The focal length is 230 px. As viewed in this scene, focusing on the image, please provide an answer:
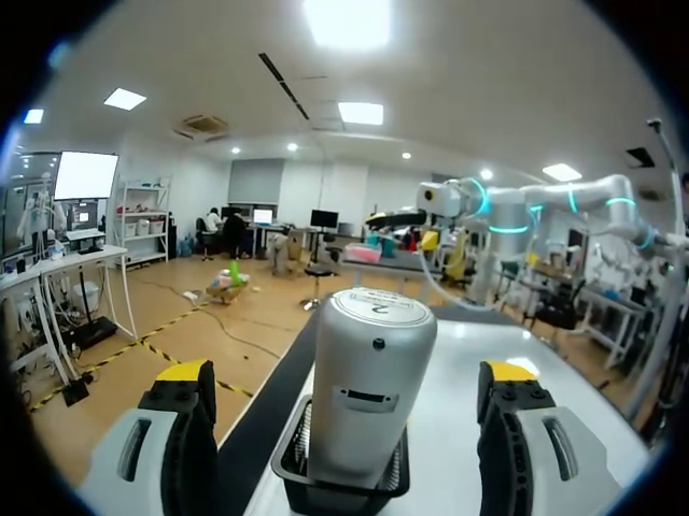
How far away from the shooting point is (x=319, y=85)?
6.728 feet

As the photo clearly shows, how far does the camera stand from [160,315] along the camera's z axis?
1640mm

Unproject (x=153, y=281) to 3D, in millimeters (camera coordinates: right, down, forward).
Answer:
(-2842, 220, 2388)

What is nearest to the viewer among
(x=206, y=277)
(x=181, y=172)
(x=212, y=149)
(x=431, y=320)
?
(x=431, y=320)

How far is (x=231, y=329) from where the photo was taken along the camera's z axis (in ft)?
5.89

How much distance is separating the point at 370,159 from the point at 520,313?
4274 mm

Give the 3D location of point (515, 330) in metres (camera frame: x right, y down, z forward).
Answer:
(0.502, 0.197, 0.541)

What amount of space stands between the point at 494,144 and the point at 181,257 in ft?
20.46

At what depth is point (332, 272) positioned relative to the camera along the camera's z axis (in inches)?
102.92

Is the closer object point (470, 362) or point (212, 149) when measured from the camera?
point (470, 362)

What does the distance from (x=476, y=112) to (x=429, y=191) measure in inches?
108.34

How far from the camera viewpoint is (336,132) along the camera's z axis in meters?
3.47

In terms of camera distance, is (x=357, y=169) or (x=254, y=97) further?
(x=357, y=169)

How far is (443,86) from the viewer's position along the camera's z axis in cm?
173.2

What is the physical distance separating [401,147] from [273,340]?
3826mm

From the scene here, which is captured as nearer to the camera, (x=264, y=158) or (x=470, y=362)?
(x=470, y=362)

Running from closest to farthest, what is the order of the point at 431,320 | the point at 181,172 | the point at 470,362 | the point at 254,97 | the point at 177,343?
the point at 431,320 → the point at 470,362 → the point at 177,343 → the point at 254,97 → the point at 181,172

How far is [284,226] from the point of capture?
14.747 feet

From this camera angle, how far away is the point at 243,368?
4.386 feet

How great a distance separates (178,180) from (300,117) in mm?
2969

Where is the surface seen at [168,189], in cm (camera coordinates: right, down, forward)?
(-368.0, -155.0, 335.2)

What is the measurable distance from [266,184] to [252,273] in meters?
2.32

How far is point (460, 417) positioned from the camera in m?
0.24
